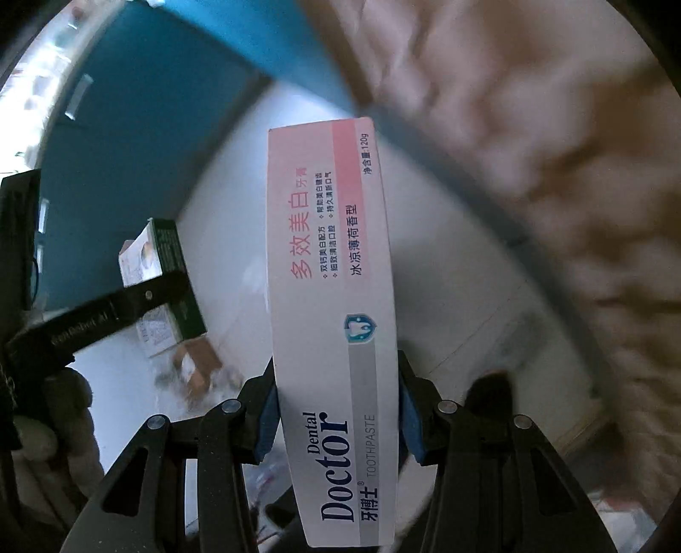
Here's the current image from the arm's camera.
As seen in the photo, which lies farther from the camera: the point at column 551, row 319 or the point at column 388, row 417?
the point at column 551, row 319
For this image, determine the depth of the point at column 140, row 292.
4.8 inches
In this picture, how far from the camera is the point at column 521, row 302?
19.6 inches
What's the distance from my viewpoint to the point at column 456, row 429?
2.5 inches
